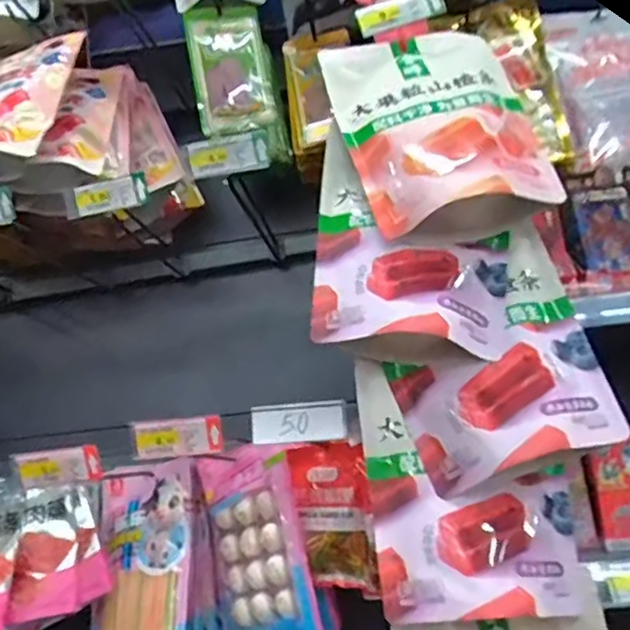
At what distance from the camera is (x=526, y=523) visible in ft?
1.739

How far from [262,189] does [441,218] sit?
0.516 metres

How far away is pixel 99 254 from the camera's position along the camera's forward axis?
1.092 m

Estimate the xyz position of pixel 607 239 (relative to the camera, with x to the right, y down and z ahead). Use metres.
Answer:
(0.349, -0.090, 0.732)

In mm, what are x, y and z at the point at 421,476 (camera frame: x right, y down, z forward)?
(94, 143, 543)

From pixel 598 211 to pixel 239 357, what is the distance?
66.6 centimetres

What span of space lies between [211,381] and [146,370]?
0.420 ft

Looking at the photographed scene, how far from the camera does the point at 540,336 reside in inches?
22.24

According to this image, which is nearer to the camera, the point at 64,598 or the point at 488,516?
the point at 488,516

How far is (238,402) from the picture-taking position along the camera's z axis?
3.898 ft

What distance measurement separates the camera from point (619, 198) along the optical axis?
75.7 cm

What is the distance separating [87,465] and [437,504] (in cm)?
37.9

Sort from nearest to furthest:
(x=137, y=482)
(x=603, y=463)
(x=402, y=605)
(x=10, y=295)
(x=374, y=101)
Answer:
(x=402, y=605) < (x=603, y=463) < (x=374, y=101) < (x=137, y=482) < (x=10, y=295)

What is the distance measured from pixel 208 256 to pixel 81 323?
0.951 ft

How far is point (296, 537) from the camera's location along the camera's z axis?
2.528ft

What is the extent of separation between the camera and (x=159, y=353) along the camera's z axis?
1.177 meters

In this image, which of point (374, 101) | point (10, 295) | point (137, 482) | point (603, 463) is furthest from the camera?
point (10, 295)

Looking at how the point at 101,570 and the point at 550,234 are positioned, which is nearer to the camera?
the point at 550,234

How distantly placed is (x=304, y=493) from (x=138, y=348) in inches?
20.32

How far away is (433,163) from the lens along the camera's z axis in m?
0.586

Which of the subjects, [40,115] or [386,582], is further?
[40,115]

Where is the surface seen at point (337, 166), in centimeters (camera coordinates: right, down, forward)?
(2.5, -16.0, 66.2)

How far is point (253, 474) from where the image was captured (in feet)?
2.789
